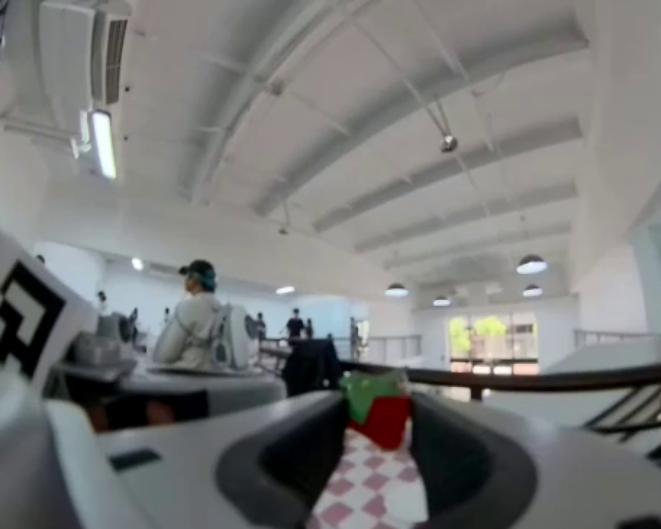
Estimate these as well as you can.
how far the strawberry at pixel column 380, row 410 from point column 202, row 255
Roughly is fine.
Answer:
The distance from the strawberry at pixel column 380, row 410 to point column 202, row 255 is 4.9 m.
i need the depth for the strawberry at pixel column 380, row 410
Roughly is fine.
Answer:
From the lens, the strawberry at pixel column 380, row 410 is about 0.1 m away.
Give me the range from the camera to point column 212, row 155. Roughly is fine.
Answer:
The z-distance from the camera to point column 212, row 155 is 2.9 m.
